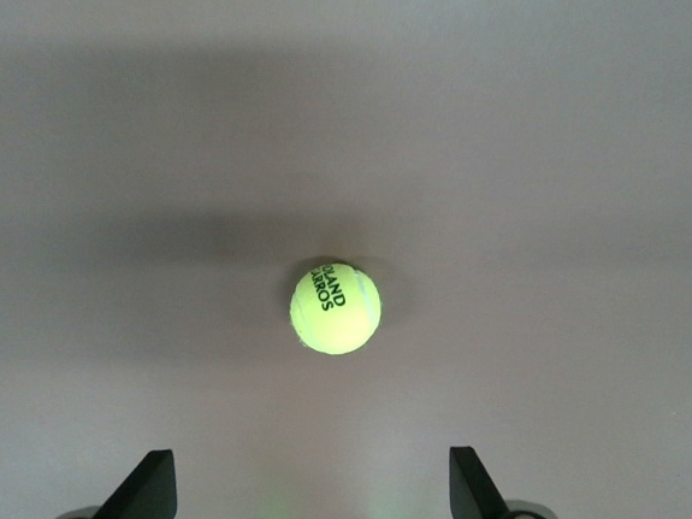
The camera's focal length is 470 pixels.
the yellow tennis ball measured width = 6.4 cm
